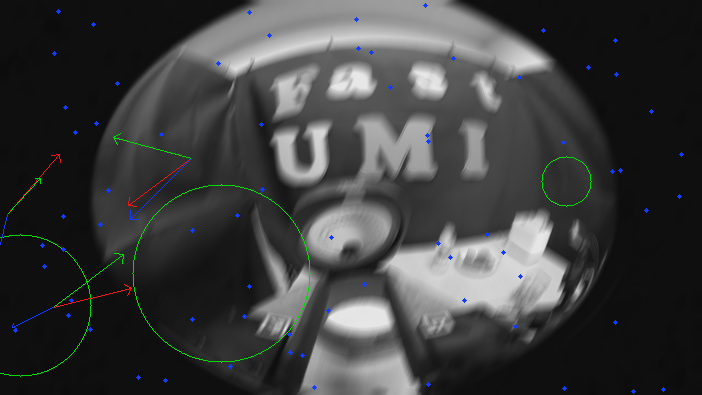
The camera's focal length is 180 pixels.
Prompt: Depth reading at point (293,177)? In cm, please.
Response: I'd estimate 89.1 cm.

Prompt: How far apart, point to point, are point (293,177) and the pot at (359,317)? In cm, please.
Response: About 78.5 cm.

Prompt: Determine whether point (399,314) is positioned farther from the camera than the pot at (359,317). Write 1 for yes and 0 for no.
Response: 0

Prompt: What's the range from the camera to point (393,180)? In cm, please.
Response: It's 76.4 cm away.

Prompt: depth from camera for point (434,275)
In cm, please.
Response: 53.1 cm.

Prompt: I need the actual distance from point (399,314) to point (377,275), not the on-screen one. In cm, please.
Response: I get 35.9 cm.

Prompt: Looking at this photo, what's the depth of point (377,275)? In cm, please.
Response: The depth is 40.9 cm.

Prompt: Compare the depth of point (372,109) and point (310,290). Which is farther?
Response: Point (372,109) is further away.

